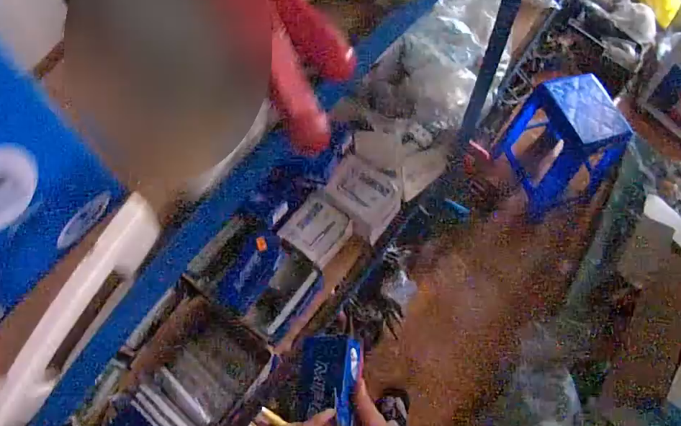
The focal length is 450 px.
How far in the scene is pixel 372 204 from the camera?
76.1 cm

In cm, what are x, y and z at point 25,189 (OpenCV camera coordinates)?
(-13.8, -1.6, 16.1)

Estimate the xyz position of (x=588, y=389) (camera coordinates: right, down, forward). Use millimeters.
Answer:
(620, 394, 898)

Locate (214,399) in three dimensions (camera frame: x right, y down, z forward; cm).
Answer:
(-19.0, 28.1, 61.1)

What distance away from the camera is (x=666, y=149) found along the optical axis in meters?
1.601

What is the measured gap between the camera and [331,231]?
29.04 inches

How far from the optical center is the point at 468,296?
4.584 ft

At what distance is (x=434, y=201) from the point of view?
147.1cm

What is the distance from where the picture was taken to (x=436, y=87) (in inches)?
32.02

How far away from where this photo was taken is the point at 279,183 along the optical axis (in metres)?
0.722

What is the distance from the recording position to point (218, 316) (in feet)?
2.152

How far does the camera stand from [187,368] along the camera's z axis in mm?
639
